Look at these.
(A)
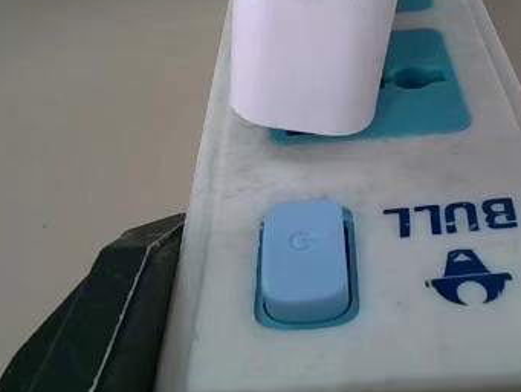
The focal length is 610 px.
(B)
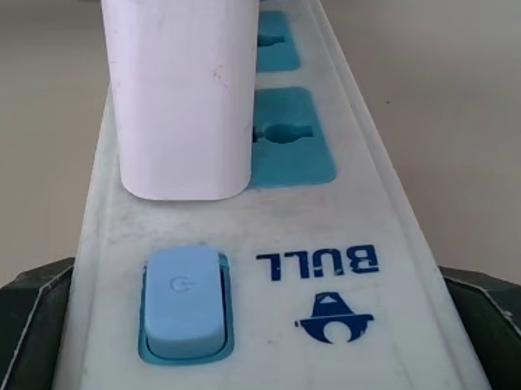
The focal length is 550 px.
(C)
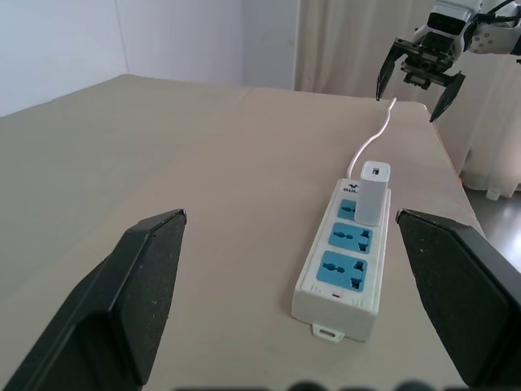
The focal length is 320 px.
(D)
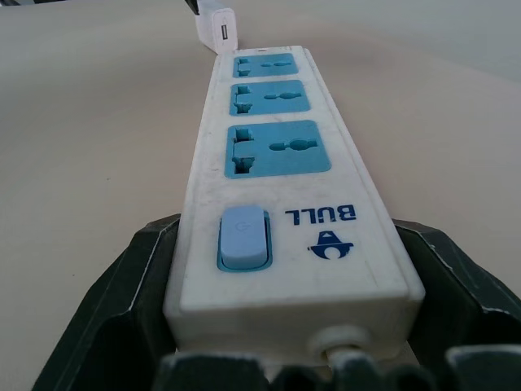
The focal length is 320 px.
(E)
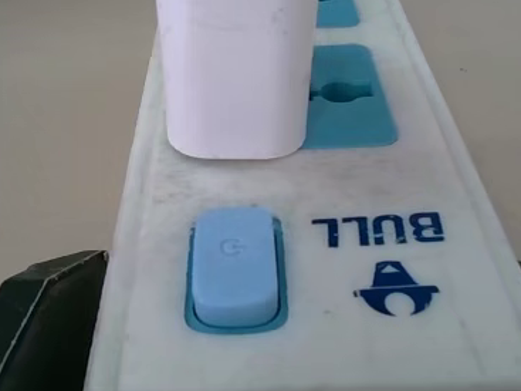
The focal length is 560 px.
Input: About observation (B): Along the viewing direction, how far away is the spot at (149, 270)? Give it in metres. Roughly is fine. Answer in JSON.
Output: {"result_m": 0.08}
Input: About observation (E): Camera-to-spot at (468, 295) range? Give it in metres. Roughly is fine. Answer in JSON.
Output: {"result_m": 0.07}
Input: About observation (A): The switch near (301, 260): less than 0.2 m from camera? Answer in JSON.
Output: {"result": true}
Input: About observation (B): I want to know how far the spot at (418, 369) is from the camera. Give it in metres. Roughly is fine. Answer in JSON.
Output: {"result_m": 0.07}
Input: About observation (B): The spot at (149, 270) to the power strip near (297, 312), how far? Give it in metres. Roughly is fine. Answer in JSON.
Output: {"result_m": 0.02}
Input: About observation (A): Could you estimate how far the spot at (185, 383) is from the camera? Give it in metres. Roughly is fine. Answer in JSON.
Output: {"result_m": 0.07}
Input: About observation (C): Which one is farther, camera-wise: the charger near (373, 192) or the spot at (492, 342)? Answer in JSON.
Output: {"result": "charger near (373, 192)"}
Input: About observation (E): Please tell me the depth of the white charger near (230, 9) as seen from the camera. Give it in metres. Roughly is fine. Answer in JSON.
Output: {"result_m": 0.08}
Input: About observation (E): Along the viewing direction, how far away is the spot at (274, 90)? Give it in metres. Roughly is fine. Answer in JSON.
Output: {"result_m": 0.08}
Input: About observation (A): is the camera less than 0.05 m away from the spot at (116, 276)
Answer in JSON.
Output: {"result": false}
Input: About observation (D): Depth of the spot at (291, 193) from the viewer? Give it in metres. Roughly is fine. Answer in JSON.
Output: {"result_m": 0.09}
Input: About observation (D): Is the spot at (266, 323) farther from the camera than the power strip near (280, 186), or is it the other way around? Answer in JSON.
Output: {"result": "power strip near (280, 186)"}
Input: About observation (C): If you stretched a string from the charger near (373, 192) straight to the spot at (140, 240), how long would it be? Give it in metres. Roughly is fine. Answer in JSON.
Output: {"result_m": 0.23}
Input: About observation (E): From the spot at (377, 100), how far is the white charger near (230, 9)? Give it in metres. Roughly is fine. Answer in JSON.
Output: {"result_m": 0.04}
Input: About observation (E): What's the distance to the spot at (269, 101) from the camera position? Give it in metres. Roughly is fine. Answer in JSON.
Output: {"result_m": 0.08}
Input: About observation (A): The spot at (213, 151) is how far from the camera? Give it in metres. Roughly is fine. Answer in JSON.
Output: {"result_m": 0.10}
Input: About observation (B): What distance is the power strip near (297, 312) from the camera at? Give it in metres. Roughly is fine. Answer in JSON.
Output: {"result_m": 0.08}
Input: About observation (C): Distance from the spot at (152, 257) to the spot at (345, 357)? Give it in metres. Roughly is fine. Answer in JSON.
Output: {"result_m": 0.20}
